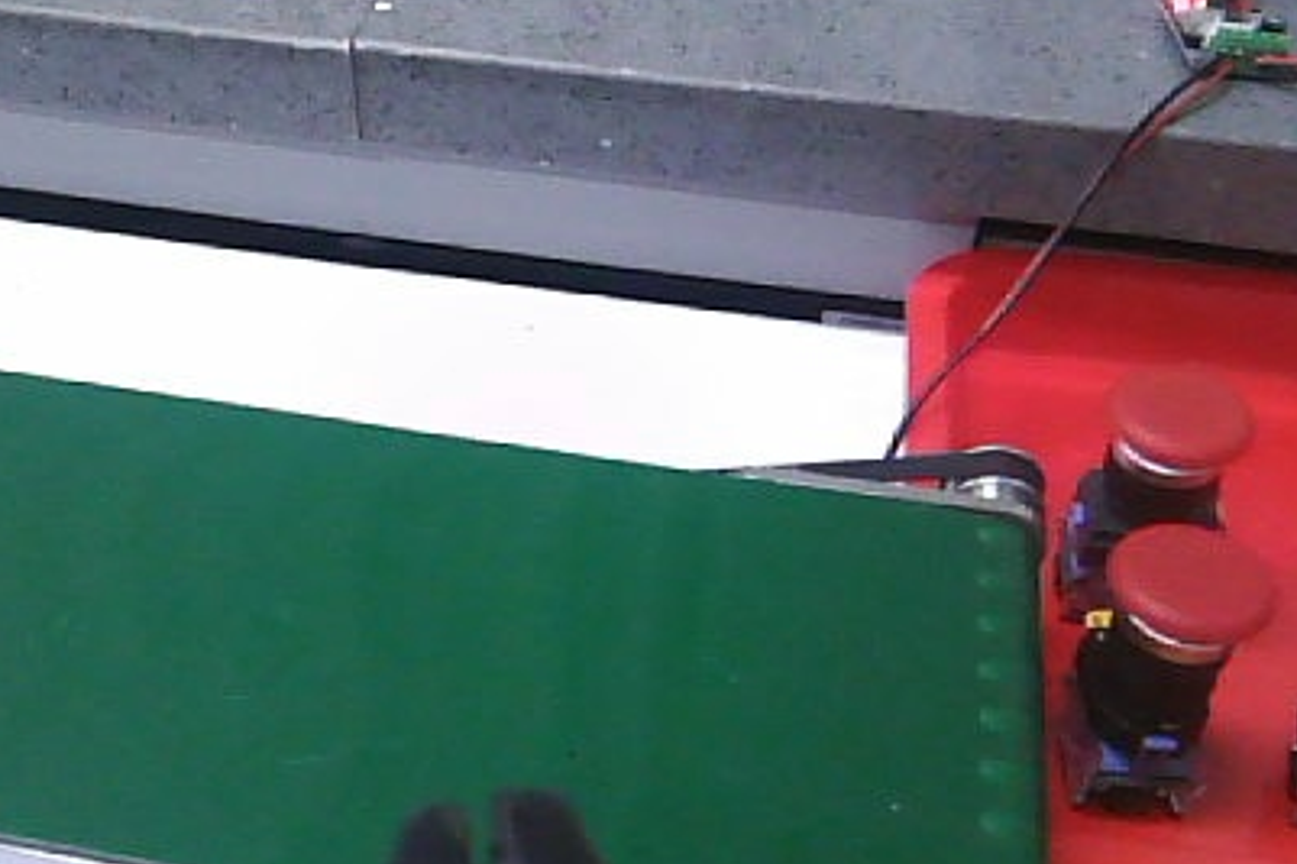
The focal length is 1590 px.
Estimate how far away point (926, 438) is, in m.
0.496
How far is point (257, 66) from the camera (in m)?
0.558
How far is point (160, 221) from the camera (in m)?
0.642
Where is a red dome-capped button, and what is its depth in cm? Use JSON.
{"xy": [1188, 584], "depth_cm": 38.4}
